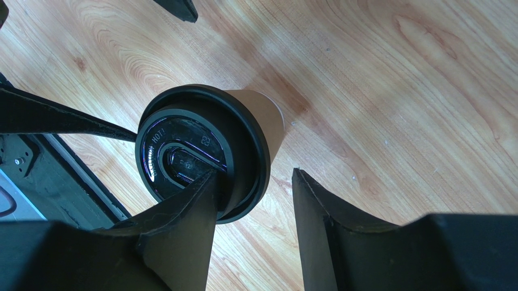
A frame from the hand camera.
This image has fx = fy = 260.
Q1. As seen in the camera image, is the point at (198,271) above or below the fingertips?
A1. The point at (198,271) appears below the fingertips in the camera image.

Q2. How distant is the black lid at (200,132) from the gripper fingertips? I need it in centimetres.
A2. Something like 3.9 cm.

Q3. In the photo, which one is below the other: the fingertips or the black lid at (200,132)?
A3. In the photo, the fingertips are below the black lid at (200,132).

